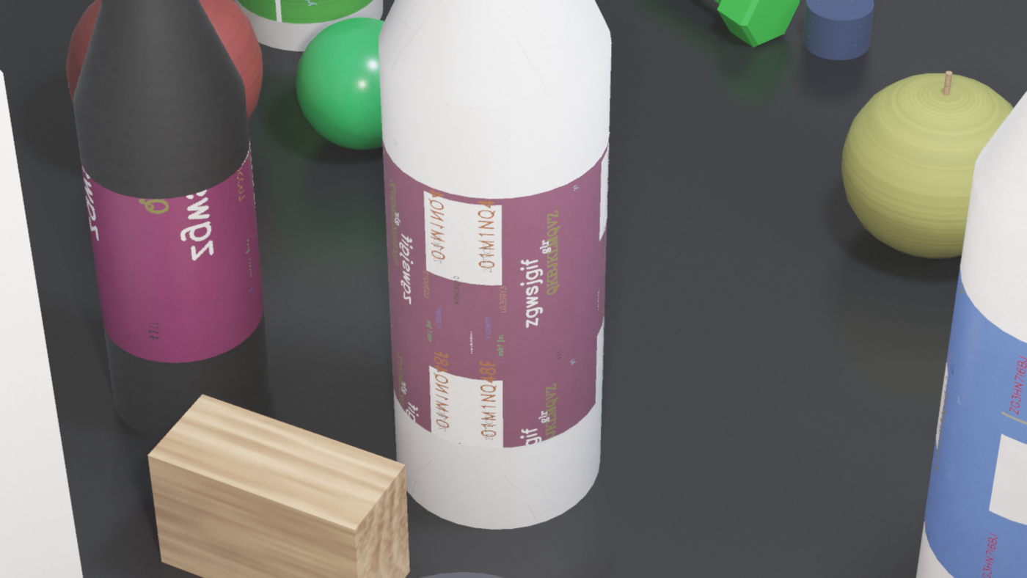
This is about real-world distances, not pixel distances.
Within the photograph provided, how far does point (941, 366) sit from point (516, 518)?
188 mm

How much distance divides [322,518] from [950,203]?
0.30 metres

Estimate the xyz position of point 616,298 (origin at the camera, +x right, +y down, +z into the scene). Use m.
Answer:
(0.041, 0.004, 1.006)

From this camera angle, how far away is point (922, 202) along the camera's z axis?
0.98 m

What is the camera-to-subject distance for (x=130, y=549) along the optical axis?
0.90m

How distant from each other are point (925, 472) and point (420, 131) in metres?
0.25

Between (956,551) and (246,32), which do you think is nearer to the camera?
(956,551)

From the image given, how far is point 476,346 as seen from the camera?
2.787ft

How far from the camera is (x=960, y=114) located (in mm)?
984

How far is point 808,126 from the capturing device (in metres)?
1.10

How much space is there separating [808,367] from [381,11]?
306mm

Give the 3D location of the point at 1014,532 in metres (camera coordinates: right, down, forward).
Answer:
(0.160, 0.078, 0.798)

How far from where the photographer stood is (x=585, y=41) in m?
0.80

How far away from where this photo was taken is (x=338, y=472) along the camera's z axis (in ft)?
2.79

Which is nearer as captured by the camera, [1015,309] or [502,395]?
[1015,309]

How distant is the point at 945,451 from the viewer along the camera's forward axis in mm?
811

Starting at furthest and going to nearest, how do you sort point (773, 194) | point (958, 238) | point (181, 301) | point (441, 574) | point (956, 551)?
point (773, 194), point (958, 238), point (181, 301), point (956, 551), point (441, 574)
